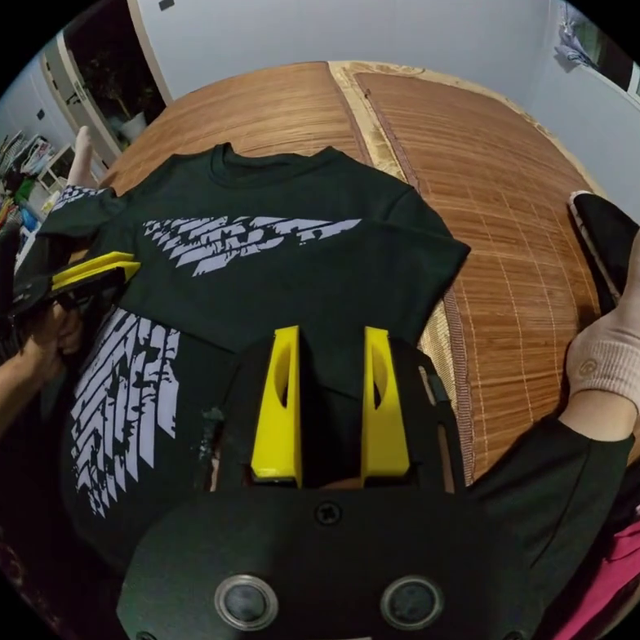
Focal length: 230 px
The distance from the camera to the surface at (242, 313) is 8.6 in.
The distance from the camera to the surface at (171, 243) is 11.1 in.
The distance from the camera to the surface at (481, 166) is 11.5 in.
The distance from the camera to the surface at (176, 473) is 6.9 in.
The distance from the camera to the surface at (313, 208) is 10.3 in.
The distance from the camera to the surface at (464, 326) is 7.8 in.
